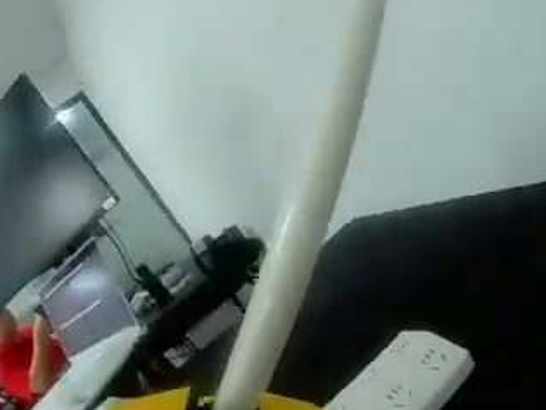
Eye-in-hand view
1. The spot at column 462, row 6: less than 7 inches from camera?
No
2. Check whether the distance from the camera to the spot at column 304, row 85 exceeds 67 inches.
No
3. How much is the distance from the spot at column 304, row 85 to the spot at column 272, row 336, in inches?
About 29.3 inches apart.
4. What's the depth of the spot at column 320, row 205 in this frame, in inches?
Around 3.6 inches.
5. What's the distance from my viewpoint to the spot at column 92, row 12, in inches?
Roughly 52.8 inches.
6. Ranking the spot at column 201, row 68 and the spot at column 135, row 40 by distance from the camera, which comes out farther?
The spot at column 135, row 40 sits farther back.
